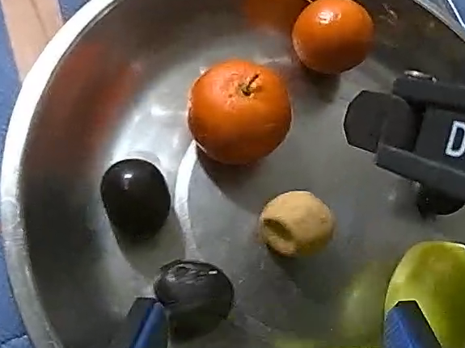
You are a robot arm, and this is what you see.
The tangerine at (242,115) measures 3.8 cm across.
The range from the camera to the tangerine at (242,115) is 17.5 cm.
